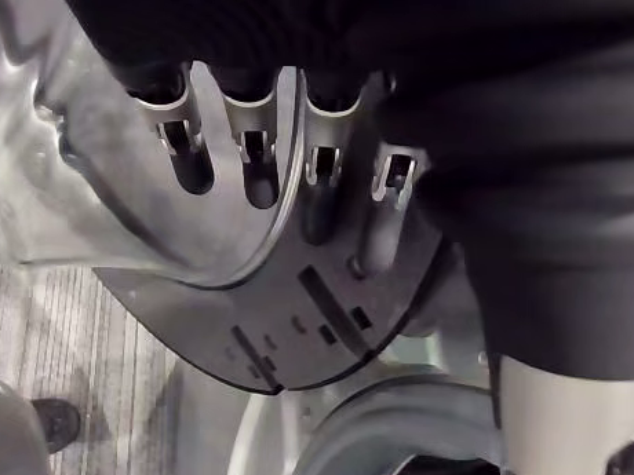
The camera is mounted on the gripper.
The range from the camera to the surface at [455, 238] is 6.5 centimetres.
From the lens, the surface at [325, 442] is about 24.5 centimetres away.
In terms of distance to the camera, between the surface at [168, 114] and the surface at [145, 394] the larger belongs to the surface at [145, 394].
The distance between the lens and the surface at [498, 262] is 6.1 centimetres.
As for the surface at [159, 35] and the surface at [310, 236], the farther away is the surface at [310, 236].
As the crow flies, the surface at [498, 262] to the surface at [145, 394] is 63.5 centimetres.
